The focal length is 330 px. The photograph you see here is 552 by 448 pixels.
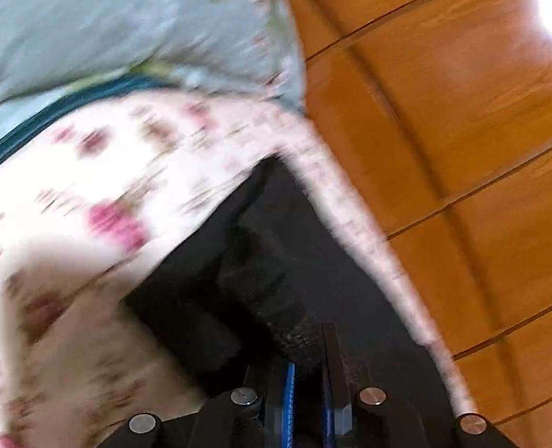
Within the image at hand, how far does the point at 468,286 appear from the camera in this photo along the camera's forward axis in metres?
0.635

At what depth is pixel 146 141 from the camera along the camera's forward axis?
16.8 centimetres

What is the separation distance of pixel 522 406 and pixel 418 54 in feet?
3.365

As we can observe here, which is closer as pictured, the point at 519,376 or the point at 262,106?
the point at 262,106

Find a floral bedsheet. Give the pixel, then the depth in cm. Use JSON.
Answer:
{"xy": [63, 213], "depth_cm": 11.7}

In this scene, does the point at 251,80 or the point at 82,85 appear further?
the point at 251,80

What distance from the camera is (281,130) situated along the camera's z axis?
379 mm

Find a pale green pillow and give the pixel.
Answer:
(47,5)

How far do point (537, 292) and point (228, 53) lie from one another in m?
0.796

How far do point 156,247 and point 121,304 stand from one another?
32mm

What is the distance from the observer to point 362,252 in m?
0.432

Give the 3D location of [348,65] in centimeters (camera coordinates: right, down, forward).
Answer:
(13.4, -30.8, 57.0)

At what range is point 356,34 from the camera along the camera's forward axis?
1.791ft

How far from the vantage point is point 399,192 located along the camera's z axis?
2.039ft

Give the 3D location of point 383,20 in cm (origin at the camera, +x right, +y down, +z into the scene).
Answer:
(19.6, -40.1, 52.5)

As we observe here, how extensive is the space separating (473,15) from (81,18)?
65.3 centimetres

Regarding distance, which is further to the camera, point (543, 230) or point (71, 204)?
point (543, 230)

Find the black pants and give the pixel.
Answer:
[261,255]

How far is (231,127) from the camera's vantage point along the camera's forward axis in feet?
0.859

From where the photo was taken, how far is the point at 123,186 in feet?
0.466
